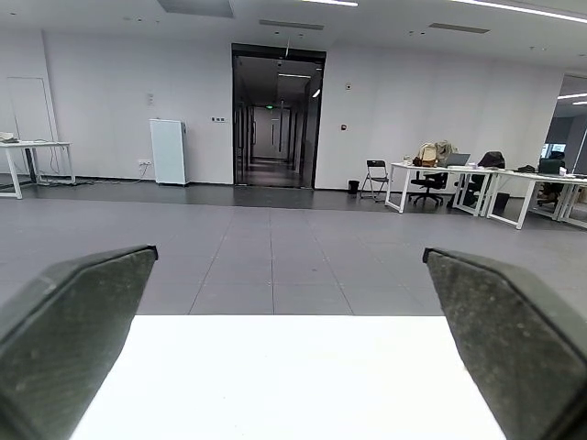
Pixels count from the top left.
Depth check: is the point at 231,362 in front of the point at 96,368 from the camera's point of view? Yes or no?
no
What distance is the point at 393,349 from the camera at?
35.9 centimetres
In terms of distance from the camera, does the point at 278,387 exceed the point at 75,353? Yes or no?
yes
Work out how far the point at 344,354 is from the camera's viewpoint.
34.8 centimetres
